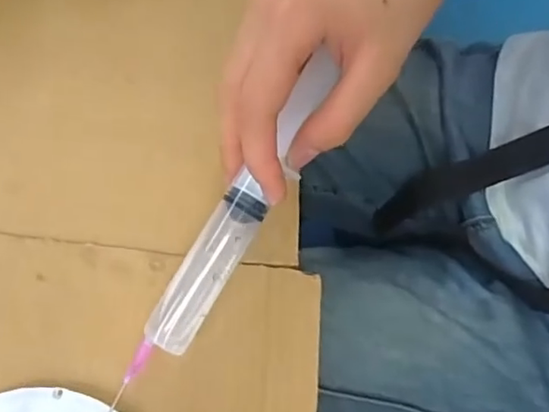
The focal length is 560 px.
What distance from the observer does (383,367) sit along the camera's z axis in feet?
1.303

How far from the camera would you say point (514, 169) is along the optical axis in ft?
1.403

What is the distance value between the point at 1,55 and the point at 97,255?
0.134 metres

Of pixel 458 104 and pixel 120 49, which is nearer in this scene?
pixel 120 49

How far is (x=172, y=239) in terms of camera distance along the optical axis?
0.288m

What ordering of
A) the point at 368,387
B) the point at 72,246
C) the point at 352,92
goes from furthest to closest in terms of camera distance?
1. the point at 368,387
2. the point at 72,246
3. the point at 352,92

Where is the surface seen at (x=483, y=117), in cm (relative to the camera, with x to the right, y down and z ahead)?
(15.8, -7.1, 45.1)

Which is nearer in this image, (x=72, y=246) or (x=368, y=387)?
(x=72, y=246)

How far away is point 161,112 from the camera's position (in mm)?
313

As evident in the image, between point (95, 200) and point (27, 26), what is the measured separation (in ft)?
0.378

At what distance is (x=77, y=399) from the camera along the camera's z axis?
25.6 cm

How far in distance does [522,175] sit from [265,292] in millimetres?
235

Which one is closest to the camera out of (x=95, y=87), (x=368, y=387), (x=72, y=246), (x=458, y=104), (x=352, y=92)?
(x=352, y=92)

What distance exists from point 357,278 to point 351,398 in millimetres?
78

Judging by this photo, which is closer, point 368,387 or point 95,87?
point 95,87

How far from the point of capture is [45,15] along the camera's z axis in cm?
30.4

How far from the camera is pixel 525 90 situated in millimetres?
449

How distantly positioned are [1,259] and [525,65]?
1.319 feet

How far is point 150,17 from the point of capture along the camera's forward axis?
31.6cm

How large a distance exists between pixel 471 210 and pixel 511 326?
0.081 m

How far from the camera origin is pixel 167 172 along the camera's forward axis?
0.997 ft

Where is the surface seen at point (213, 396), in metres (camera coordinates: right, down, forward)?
(-0.031, 0.088, 0.280)

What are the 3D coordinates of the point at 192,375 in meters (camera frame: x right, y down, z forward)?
(-0.041, 0.080, 0.279)
